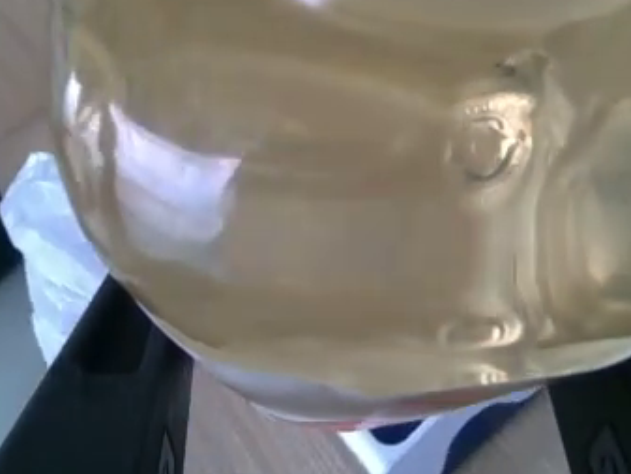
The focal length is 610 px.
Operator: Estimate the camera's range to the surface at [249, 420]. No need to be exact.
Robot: around 36 cm
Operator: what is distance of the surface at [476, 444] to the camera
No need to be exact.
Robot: around 31 cm
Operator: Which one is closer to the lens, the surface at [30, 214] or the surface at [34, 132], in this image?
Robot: the surface at [30, 214]
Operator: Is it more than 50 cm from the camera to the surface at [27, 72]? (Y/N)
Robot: Y
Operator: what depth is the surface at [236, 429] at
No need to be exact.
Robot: around 36 cm
